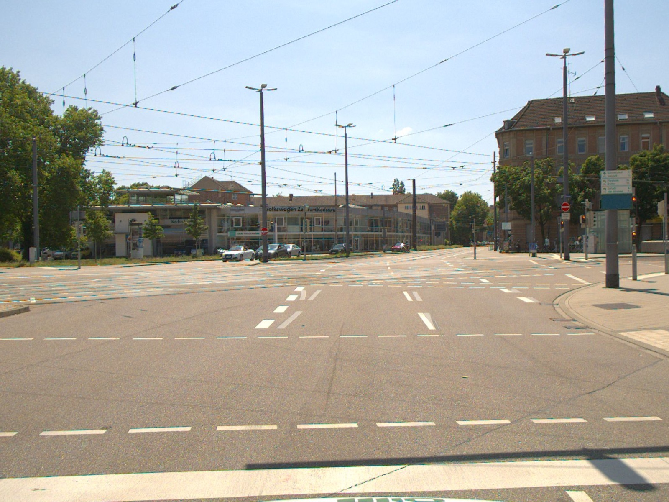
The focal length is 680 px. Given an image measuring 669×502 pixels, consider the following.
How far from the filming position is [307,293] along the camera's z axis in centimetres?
2086

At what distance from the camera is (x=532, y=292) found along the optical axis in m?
21.1

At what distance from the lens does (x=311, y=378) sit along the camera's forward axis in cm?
797

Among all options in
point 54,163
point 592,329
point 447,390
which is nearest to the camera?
point 447,390

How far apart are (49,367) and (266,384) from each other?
3124 mm

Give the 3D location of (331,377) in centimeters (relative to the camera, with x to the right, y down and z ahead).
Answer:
(-4, 141, 787)

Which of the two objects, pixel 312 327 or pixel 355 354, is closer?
pixel 355 354

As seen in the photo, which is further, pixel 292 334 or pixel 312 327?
pixel 312 327

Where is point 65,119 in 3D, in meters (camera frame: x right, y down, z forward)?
(-31.75, -14.79, 80.50)

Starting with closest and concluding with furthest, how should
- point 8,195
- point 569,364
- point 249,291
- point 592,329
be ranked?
point 569,364, point 592,329, point 249,291, point 8,195

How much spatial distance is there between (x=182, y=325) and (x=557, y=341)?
7.07 metres

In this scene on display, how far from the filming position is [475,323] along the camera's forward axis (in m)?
13.5

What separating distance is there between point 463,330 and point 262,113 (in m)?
45.8

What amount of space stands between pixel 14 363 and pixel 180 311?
688cm

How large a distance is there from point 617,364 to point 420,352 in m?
2.73

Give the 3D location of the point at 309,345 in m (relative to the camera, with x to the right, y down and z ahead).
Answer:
(-0.39, 1.41, 10.61)

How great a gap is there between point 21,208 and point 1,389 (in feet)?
223

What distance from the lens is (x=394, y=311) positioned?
15.9m

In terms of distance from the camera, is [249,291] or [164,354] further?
[249,291]

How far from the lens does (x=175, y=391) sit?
282 inches

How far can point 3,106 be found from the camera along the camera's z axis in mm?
70535

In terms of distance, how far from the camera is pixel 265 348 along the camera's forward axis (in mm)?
10327

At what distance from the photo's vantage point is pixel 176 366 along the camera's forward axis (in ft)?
29.0
